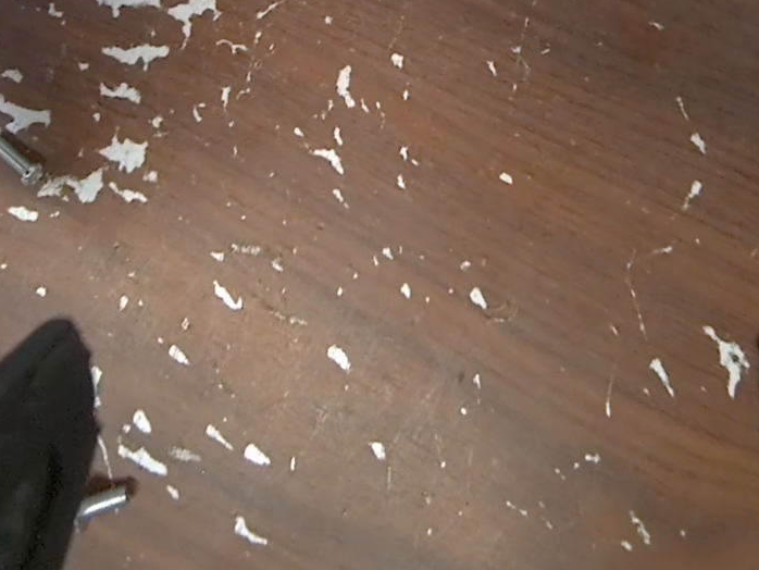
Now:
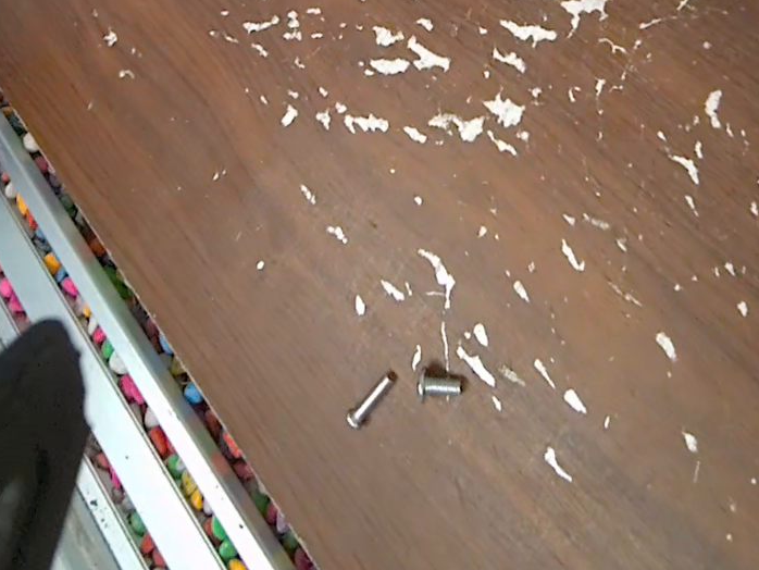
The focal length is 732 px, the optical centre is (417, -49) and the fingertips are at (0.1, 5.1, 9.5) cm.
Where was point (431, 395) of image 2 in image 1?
[97, 515]
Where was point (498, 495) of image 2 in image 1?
out of view
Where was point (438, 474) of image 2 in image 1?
out of view
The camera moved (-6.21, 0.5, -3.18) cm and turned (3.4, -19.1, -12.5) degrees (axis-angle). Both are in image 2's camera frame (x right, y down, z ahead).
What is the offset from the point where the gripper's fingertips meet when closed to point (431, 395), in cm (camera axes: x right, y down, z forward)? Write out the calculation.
In image 1: (97, 515)
Lens distortion: small
Without the rotation = (97, 515) rotated by (-3.4, 19.1, 12.5) degrees = (242, 468)
Disparity in x = 242 − 431 = -189 px
Pixels from centre = 242 − 417 = -175 px
Depth = (focal length × move right − pixels from centre × move ahead) / disparity = (732 × (-6.21) − (-175) × (-3.18)) / (-189) = (-4545.72 − 556.5) / (-189) = -5102.22 / (-189) = 27.0 cm
Right of the camera ≈ 0.5 cm
Down from the camera ≈ 15.3 cm
Offset = (right, down, depth) − fingertips = (0.5, 15.3, 27.0) − (0.1, 5.1, 9.5) = (0.4, 10.2, 17.5) cm
Would the fingertips close on that exact spot? no
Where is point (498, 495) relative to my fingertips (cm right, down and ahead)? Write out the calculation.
In image 1: out of view, so can't triangulate
Estimated depth ≈ 26.2 cm
Right of the camera ≈ 2.9 cm
Down from the camera ≈ 18.2 cm
Offset = (right, down, depth) − fingertips = (2.9, 18.2, 26.2) − (0.1, 5.1, 9.5) = (2.8, 13.1, 16.7) cm
Would the fingertips close on that exact spot? no
